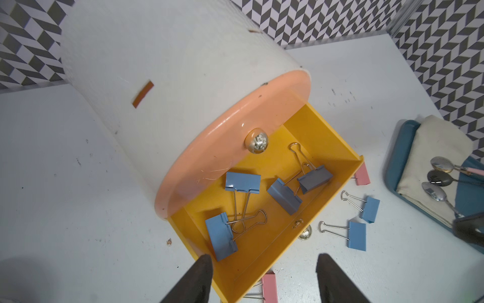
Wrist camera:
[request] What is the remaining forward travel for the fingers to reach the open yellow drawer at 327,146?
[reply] Around 17.3 cm.
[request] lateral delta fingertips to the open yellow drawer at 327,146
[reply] 10.5 cm to the right.
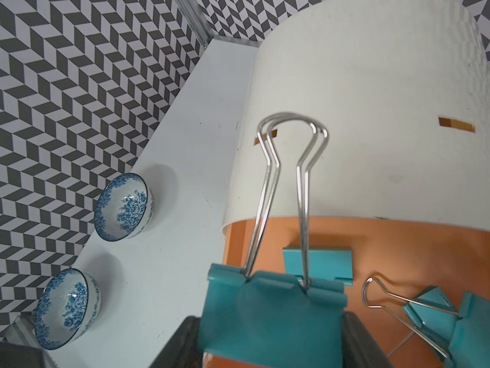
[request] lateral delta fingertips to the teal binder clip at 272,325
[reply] 0.3 cm to the right.
